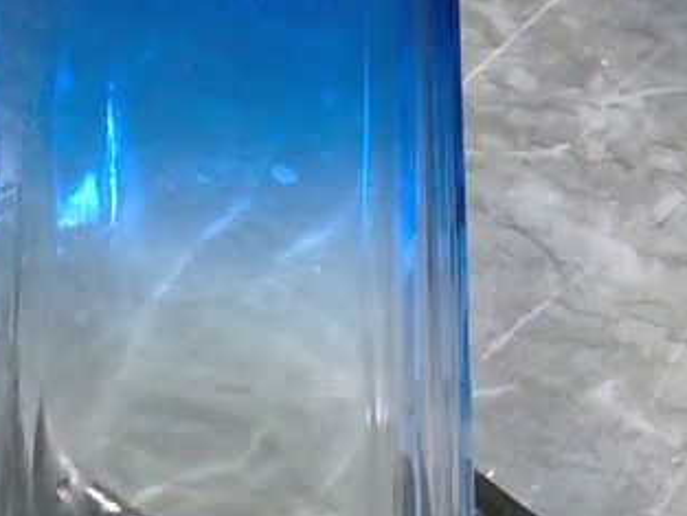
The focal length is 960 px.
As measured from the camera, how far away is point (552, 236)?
323 millimetres

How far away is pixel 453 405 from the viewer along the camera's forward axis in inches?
3.89

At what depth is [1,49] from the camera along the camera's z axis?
99 millimetres

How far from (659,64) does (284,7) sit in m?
0.24

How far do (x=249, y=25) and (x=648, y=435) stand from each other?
25.6 centimetres

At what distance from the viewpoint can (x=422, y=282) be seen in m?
0.10

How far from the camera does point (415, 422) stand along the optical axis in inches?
3.83

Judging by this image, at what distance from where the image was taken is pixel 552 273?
324mm

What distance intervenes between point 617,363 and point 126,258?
9.92 inches

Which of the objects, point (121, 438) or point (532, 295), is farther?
point (532, 295)

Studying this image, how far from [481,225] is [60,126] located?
0.24 metres

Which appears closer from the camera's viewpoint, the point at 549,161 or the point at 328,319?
the point at 328,319

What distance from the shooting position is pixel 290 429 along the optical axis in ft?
0.31

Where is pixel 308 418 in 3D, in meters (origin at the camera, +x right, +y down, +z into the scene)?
(-0.004, 0.016, 0.096)

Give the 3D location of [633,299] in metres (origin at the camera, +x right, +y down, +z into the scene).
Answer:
(0.092, 0.014, 0.317)

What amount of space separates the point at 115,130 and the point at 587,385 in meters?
0.25

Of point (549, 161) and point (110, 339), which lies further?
point (549, 161)

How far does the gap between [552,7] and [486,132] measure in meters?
0.04

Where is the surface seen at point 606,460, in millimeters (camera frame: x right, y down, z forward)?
(87, 68, 322)

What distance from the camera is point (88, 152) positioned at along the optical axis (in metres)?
0.10

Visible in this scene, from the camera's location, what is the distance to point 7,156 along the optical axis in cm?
9.7
